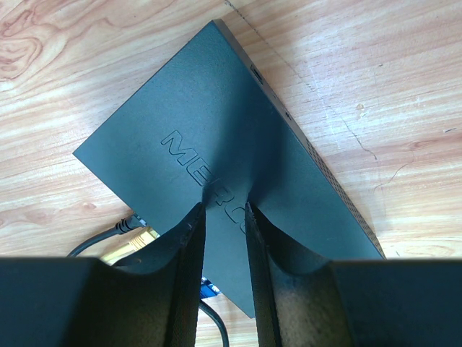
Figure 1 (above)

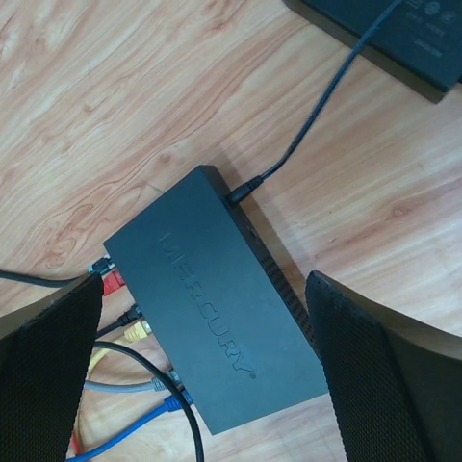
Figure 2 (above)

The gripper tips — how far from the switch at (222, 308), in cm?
9.8 cm
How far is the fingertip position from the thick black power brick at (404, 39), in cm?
14.4 cm
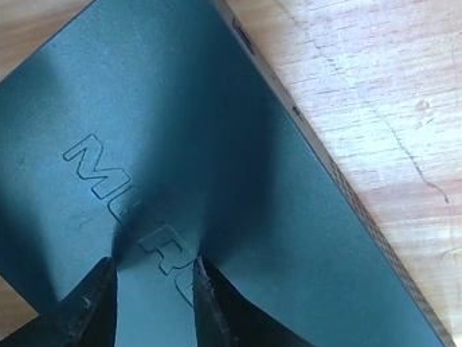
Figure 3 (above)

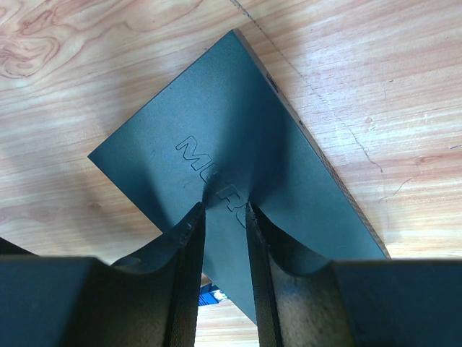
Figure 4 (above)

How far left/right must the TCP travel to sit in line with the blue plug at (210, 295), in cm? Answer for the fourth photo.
1.1 cm to the left
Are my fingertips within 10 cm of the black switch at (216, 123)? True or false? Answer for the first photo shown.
True
